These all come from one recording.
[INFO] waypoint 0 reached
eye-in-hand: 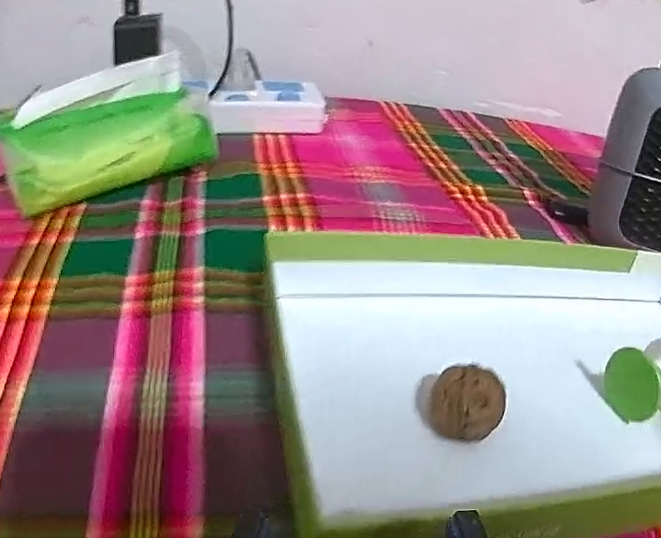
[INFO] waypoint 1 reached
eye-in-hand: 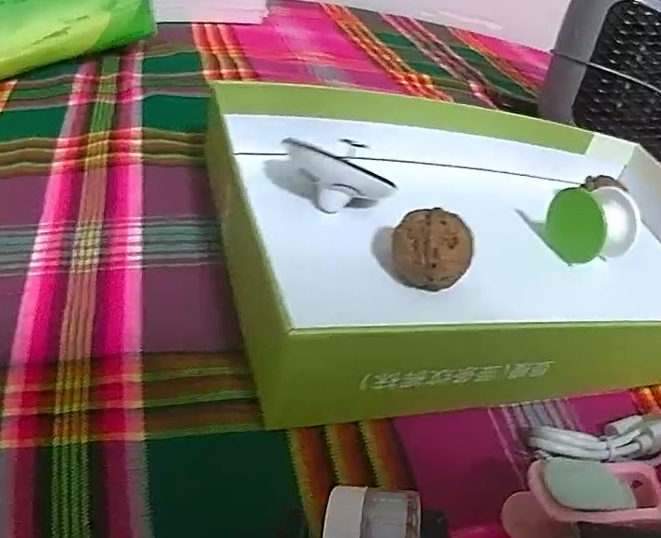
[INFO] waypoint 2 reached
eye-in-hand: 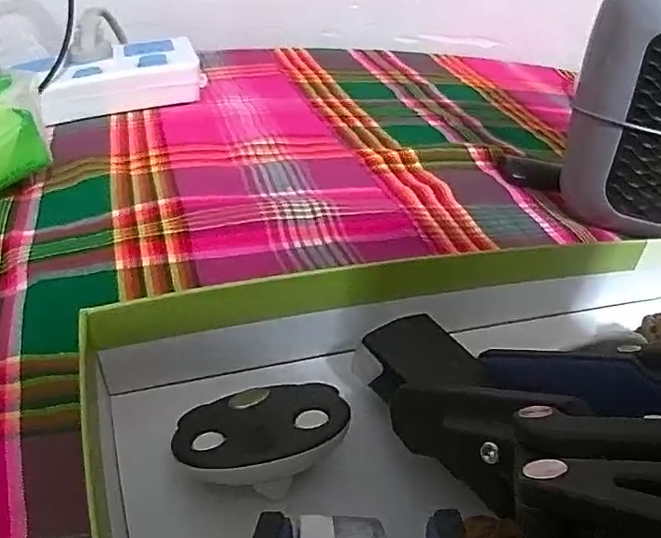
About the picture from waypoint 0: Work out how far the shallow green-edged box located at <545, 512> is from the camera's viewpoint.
About 14.7 centimetres
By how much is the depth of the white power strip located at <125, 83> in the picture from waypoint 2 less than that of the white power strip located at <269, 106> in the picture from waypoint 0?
12.3 centimetres
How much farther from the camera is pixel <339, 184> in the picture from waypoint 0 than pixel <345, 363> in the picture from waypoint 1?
25.1 centimetres
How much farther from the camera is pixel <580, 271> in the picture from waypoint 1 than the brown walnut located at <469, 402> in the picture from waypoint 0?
4.1 centimetres
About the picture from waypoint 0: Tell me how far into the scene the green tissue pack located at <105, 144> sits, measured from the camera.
About 33.5 centimetres
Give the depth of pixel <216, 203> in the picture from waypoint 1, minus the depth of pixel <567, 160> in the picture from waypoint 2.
-5.8 centimetres
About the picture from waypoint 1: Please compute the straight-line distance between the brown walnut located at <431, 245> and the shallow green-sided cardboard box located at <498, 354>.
About 5.4 centimetres
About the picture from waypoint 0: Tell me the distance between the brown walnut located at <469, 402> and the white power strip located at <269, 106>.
About 32.3 centimetres
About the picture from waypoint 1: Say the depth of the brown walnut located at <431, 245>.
About 18.7 centimetres
